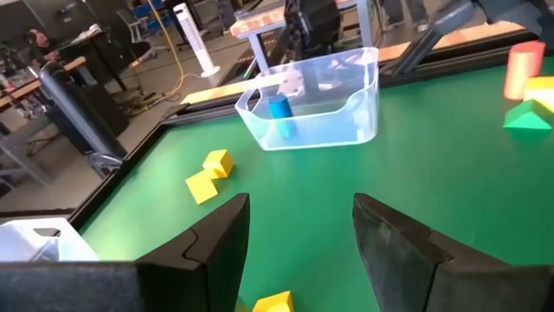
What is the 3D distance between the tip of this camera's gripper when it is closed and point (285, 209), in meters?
0.22

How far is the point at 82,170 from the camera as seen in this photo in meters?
2.91

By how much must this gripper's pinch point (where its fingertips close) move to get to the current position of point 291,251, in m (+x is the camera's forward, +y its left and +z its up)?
(0.171, -0.002, -0.074)

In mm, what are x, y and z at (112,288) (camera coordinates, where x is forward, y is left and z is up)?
(35, 21, -16)

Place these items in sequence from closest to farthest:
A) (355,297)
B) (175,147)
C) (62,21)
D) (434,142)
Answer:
(355,297) < (434,142) < (175,147) < (62,21)

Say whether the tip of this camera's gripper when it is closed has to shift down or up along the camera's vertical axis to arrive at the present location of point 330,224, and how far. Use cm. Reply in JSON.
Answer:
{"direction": "down", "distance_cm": 4.9}

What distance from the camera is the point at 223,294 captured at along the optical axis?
0.07 m

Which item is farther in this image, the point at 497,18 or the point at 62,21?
the point at 62,21

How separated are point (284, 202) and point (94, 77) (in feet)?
14.79

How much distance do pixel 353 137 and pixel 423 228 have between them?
0.31 m

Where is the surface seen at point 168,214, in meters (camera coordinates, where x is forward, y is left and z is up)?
(0.394, 0.156, -0.079)

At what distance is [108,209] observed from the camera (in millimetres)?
457

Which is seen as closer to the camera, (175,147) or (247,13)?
(175,147)

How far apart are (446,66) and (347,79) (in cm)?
15.1

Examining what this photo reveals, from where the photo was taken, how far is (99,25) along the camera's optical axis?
13.113 ft

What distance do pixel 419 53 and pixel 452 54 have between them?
0.265ft

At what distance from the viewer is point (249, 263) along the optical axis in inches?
11.24

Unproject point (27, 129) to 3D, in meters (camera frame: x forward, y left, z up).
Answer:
(2.974, 2.695, 0.310)

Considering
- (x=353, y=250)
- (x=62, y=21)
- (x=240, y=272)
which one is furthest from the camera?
(x=62, y=21)

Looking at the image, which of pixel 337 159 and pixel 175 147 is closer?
pixel 337 159

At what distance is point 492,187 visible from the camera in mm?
261

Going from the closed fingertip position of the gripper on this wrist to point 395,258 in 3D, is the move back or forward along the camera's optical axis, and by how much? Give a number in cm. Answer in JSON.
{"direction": "back", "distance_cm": 3.4}

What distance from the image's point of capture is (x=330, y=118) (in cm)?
35.8

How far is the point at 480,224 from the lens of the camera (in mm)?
238

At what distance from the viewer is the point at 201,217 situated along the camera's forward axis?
1.202 ft

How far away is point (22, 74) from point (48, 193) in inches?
60.14

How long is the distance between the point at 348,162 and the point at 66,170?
3.63 metres
